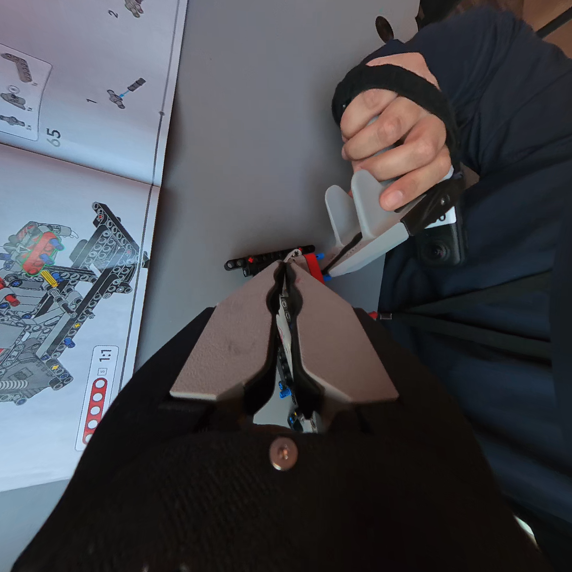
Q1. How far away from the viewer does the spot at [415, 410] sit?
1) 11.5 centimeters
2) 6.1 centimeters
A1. 2

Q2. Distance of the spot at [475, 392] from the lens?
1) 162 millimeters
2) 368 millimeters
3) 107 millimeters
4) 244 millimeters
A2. 4

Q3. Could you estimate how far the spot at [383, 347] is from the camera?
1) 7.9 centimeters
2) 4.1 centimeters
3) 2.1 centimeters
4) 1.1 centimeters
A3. 1

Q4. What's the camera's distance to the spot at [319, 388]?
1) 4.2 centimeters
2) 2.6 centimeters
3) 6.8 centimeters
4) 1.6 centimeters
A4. 3

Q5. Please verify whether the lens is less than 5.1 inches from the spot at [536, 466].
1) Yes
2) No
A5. 2

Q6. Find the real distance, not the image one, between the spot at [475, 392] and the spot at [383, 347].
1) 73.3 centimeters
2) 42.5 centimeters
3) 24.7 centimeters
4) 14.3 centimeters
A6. 3

